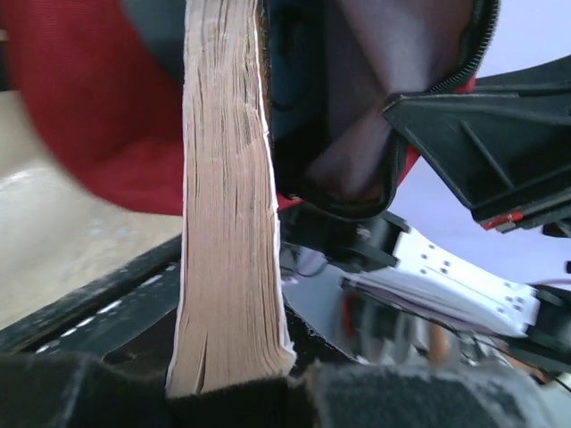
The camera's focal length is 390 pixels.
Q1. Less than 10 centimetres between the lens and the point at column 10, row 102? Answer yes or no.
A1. no

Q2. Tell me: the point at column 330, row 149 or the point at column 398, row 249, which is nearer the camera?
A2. point at column 330, row 149

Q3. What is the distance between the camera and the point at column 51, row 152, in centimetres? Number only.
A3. 22.1

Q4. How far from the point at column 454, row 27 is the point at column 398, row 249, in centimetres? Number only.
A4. 33.9

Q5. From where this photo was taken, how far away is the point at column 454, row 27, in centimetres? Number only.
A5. 16.7

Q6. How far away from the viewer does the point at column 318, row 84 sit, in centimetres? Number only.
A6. 21.7

